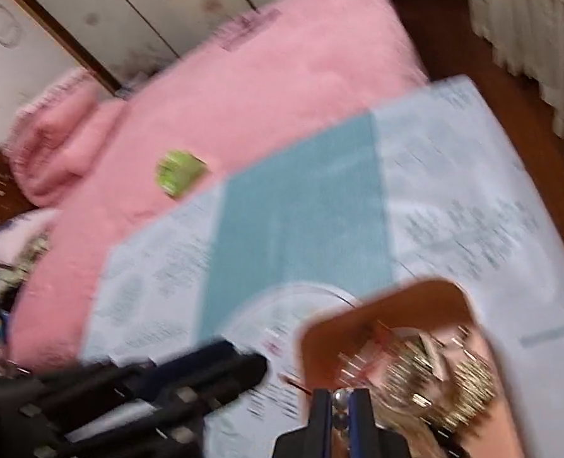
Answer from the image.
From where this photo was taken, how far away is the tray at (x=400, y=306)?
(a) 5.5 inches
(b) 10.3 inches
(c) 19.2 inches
b
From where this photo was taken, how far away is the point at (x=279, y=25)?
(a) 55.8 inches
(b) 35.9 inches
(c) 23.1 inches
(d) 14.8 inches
a
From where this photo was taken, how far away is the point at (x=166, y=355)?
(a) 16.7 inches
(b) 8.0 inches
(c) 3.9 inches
a
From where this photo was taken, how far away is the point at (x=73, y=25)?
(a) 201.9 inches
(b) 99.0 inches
b
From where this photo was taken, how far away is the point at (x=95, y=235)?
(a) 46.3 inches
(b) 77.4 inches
a
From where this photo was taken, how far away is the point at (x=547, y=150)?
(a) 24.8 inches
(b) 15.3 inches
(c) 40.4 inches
c
